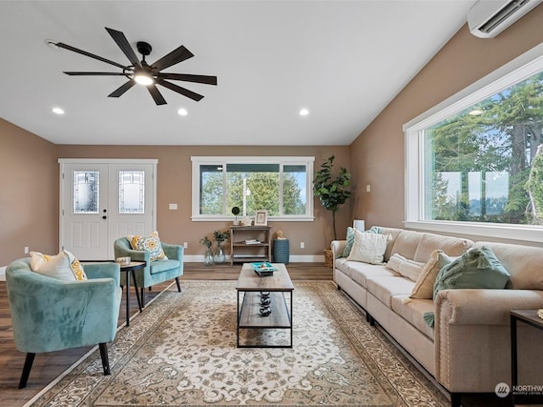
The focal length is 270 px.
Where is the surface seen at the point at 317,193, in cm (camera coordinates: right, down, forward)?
(90, -21, 536)

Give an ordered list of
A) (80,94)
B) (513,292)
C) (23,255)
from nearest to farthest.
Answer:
(513,292), (80,94), (23,255)

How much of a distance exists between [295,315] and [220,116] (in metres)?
3.37

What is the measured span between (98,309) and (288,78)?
3.27 meters

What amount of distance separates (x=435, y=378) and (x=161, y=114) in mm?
4764

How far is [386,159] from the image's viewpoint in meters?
4.28

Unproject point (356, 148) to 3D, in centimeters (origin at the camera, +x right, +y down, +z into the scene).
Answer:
(171, -113, 554)

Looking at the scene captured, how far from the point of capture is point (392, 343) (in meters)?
2.31

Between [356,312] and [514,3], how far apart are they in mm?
2910

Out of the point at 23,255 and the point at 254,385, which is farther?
the point at 23,255

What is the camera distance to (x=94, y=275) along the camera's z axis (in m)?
2.27

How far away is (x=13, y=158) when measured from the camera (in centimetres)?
451

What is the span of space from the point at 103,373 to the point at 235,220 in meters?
3.96

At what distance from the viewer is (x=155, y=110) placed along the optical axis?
4344mm

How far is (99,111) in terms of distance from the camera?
431 centimetres

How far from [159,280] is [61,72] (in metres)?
2.90

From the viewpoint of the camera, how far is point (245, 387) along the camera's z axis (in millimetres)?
1697

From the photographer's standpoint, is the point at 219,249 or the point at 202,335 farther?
the point at 219,249

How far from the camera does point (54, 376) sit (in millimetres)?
1768

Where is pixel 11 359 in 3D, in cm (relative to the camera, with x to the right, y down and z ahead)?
(-195, 118, 194)

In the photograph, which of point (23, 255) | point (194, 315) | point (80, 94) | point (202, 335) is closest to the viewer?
point (202, 335)

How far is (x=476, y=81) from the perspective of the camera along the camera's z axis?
8.25ft

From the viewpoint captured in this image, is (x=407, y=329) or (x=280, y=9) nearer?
(x=407, y=329)
